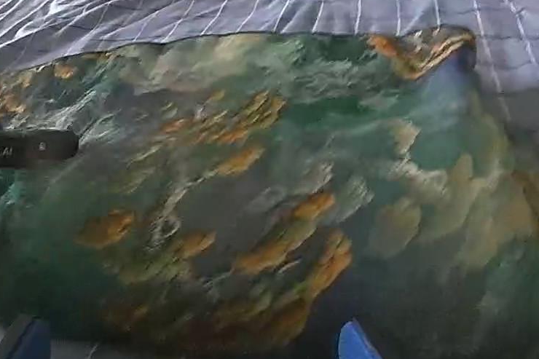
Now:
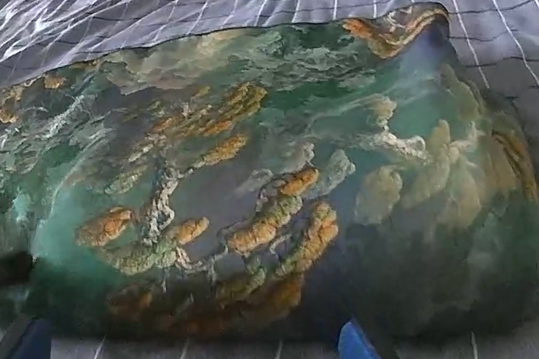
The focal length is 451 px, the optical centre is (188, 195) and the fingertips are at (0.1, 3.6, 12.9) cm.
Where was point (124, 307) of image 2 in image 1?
[119, 316]
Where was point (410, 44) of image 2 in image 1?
[435, 68]
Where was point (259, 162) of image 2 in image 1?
[273, 178]
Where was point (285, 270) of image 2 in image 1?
[291, 297]
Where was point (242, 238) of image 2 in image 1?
[250, 258]
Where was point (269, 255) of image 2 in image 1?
[276, 279]
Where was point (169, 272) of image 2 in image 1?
[169, 285]
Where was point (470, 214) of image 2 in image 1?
[485, 257]
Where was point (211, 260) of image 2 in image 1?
[215, 277]
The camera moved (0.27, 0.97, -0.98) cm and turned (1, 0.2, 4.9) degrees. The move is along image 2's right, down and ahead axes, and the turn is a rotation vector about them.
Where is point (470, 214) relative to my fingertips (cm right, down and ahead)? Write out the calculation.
In image 1: (485, 257)
Lens distortion: too large to triangulate
Depth ≈ 15.9 cm
Right of the camera ≈ 11.6 cm
Down from the camera ≈ 0.8 cm
From the fingertips = (right, down, depth) - fingertips = (11.6, 0.8, 15.9) - (0.1, 3.6, 12.9) = (11.5, -2.8, 3.0) cm
Between the fingers? no
